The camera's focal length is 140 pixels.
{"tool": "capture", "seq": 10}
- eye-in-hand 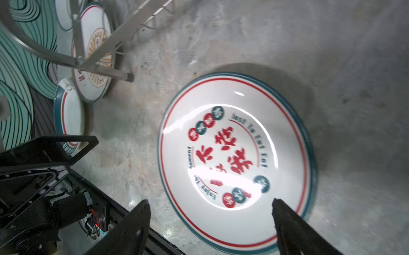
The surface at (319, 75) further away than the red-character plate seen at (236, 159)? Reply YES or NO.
NO.
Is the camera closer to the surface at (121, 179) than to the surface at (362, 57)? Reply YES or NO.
NO.
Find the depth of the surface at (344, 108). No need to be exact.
130 mm.
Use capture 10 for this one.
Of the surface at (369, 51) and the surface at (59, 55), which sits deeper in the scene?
The surface at (59, 55).
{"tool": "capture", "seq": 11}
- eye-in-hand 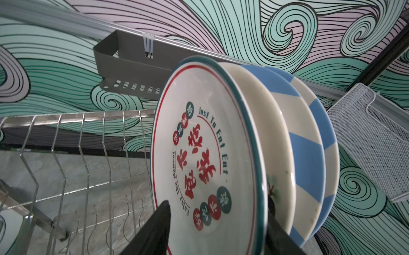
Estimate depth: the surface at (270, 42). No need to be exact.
381 mm.
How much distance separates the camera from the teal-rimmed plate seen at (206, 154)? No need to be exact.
120 mm.
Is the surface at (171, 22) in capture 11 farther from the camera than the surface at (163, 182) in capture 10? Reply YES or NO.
YES.
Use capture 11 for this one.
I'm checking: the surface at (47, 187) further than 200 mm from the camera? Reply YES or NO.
YES.
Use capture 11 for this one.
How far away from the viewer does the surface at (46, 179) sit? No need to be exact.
407 mm.
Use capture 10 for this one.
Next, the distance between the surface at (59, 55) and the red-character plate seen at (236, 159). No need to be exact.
274 mm.
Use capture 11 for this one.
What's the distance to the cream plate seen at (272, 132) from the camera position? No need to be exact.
88 mm.
